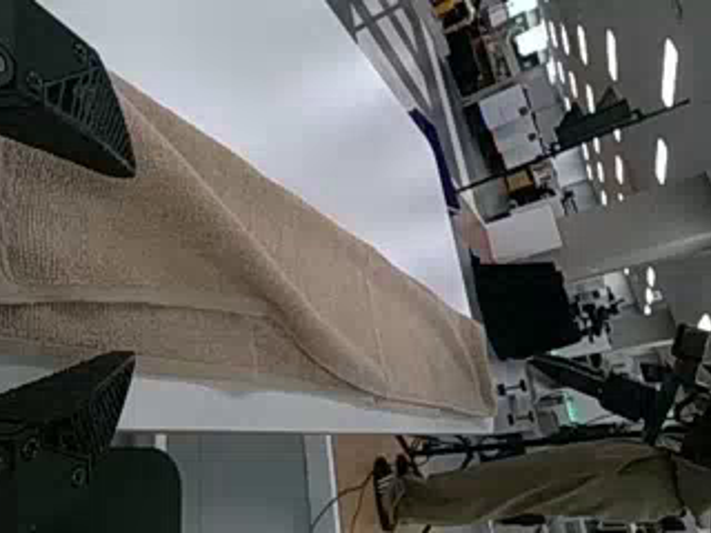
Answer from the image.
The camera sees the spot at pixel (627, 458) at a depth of 144cm.
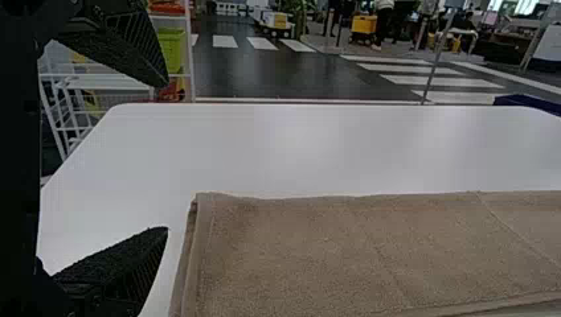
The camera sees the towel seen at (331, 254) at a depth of 30cm.
